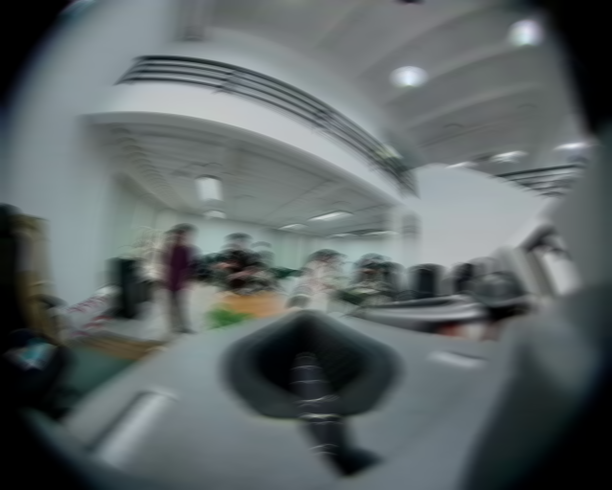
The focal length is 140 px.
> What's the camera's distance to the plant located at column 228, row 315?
The depth is 1.3 feet.
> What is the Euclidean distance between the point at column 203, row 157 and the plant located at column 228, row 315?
Just about 9.0 feet.
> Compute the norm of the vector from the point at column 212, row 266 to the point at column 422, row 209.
My estimate is 23.6 feet.
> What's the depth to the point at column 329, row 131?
Maybe 7.0 feet.
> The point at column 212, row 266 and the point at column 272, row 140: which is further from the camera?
It would be the point at column 212, row 266.
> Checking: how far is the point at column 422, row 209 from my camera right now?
Estimated at 10.8 feet.
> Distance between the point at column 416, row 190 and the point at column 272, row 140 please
Just about 13.5 feet.
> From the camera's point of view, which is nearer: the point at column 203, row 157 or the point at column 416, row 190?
The point at column 203, row 157, it seems.
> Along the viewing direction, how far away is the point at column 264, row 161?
The camera is 7.2 feet from the point at column 264, row 161.
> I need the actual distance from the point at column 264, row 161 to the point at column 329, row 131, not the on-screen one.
I'd say 4.1 feet.
